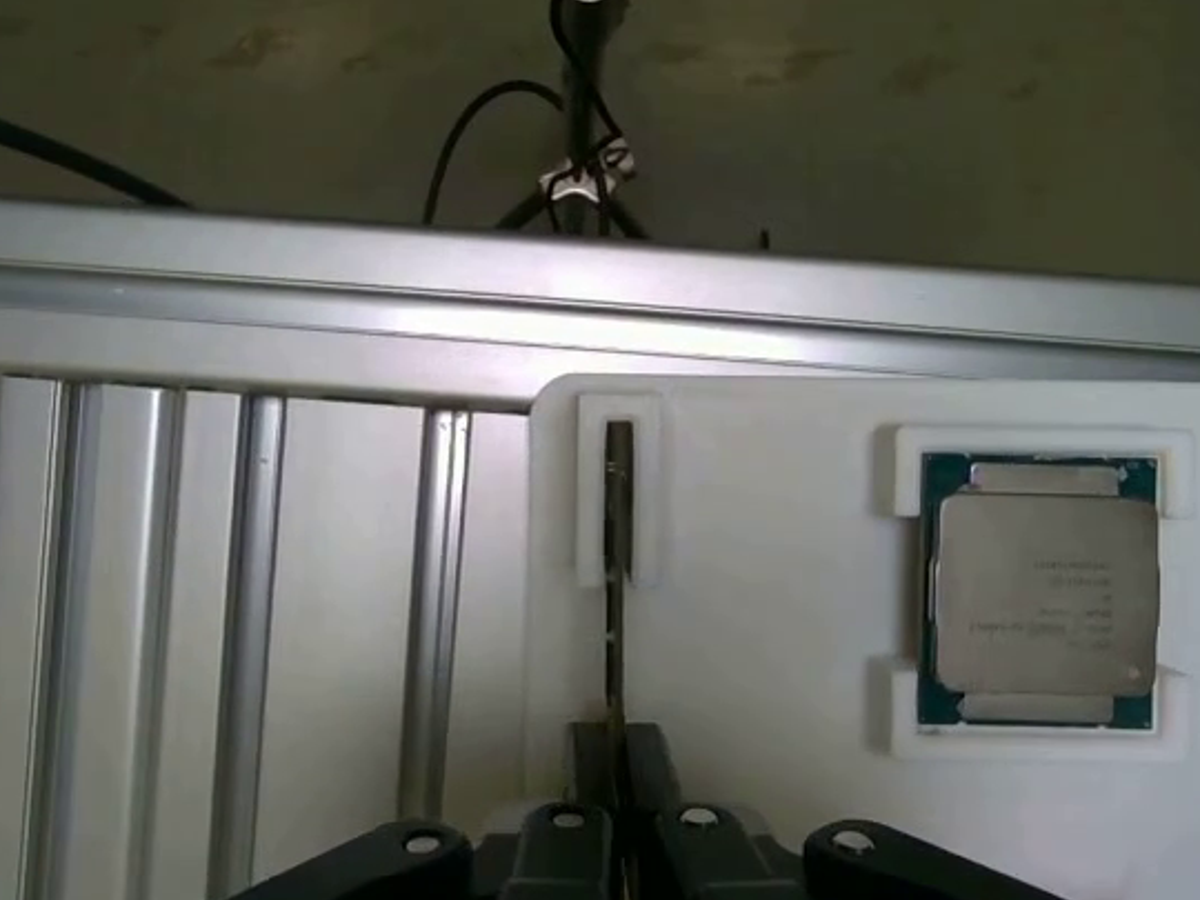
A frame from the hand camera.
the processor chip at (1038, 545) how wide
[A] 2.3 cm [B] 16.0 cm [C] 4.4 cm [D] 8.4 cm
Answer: C
